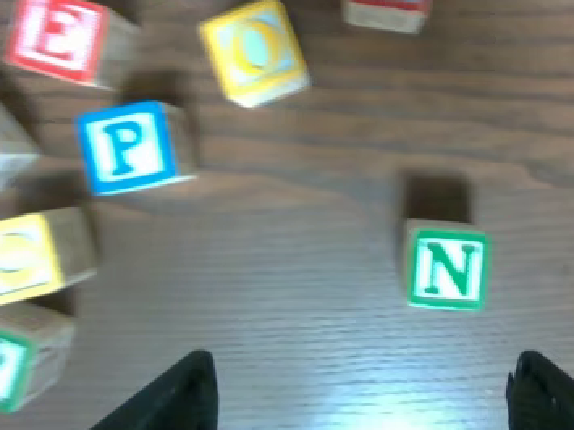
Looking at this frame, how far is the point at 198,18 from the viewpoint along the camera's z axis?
22.3 cm

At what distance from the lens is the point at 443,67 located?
21.3 cm

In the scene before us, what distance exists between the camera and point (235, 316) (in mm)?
234

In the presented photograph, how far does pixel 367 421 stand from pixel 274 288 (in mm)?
72

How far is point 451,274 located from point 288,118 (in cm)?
9.3

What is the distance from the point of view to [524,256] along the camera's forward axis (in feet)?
0.713

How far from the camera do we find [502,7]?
20.8 centimetres

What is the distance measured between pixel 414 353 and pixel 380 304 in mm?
26

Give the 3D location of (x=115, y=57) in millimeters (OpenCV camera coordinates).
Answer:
(-66, -62, 214)

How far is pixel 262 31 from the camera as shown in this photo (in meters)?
0.191

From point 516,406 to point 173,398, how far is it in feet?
0.188

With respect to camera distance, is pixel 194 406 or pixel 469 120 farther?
pixel 469 120

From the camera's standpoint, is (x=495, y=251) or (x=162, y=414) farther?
(x=495, y=251)

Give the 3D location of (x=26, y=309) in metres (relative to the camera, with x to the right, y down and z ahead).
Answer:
(-0.106, 0.039, 0.234)

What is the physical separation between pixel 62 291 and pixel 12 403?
0.047 meters

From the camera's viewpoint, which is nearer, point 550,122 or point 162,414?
point 162,414

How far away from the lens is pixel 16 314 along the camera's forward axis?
0.748 feet

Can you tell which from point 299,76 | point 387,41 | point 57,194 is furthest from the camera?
point 57,194

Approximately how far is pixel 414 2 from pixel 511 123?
69mm

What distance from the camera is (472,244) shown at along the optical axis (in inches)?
7.47

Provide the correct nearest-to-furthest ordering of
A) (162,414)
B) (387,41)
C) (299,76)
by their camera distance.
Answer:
(162,414)
(299,76)
(387,41)

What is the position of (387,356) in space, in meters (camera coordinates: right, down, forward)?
(0.044, 0.062, 0.229)

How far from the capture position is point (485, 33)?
21.0 centimetres
